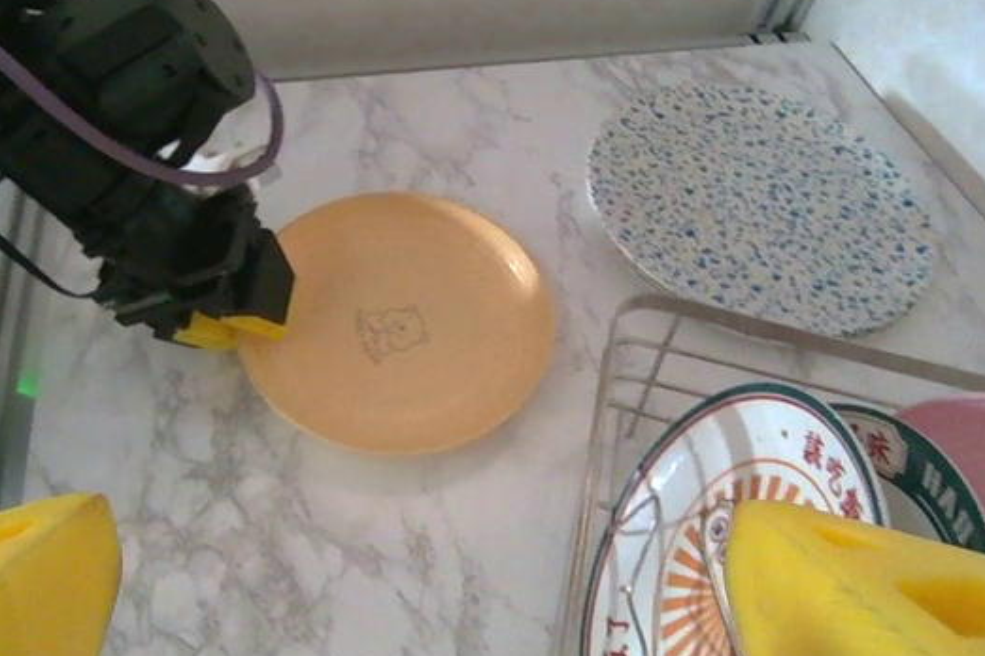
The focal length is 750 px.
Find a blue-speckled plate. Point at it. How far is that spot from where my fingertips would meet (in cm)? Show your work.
Where the fingertips would meet: at (423, 535), depth: about 9.3 cm
Blue-speckled plate: at (740, 196), depth: about 56.1 cm
Ahead = object depth - fingertip depth = 56.1 - 9.3 = 46.8 cm
Right of the fingertips: about 24.3 cm
Down from the fingertips: about -7.6 cm
Total distance = sqrt(ahead^2 + right^2 + down^2) = sqrt(46.8^2 + 24.3^2 + (-7.6)^2) = 53.3 cm
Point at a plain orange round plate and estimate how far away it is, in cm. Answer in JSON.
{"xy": [416, 345], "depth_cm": 46.5}
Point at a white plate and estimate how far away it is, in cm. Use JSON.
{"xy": [765, 442], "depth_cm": 32.0}
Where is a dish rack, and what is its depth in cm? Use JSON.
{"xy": [668, 360], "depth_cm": 48.4}
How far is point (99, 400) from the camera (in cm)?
44.7
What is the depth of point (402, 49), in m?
0.734
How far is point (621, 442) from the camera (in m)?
0.446
